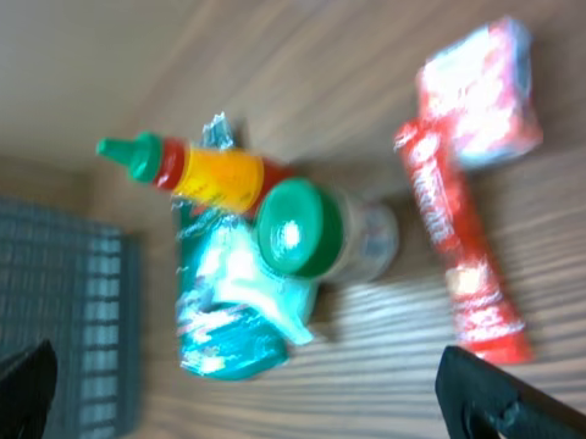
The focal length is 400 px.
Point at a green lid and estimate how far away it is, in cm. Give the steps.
Location: (297, 221)
Endpoints: (299, 178), (299, 276)
Span in the image = 276 - 178 = 98 px
Real span ≈ 6.4 cm
Distance from the camera = focal length * real span / span in the image = 400 * 6.4 / 98 = 26.1 cm
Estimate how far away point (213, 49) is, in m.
0.587
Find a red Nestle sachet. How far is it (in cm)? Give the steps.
Location: (490, 324)
Endpoints: (420, 120), (501, 363)
Span in the image = sqrt((501 - 420)^2 + (363 - 120)^2) = 256 px
Real span ≈ 15.0 cm
Distance from the camera = focal length * real span / span in the image = 400 * 15.0 / 256 = 23.4 cm
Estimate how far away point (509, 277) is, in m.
0.228
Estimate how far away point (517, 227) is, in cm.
23.0
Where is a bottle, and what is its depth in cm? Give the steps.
Location: (227, 178)
Endpoints: (185, 196), (198, 148)
Span in the image = sqrt((198 - 185)^2 + (196 - 148)^2) = 50 px
Real span ≈ 4.3 cm
Distance from the camera = focal length * real span / span in the image = 400 * 4.3 / 50 = 34.4 cm
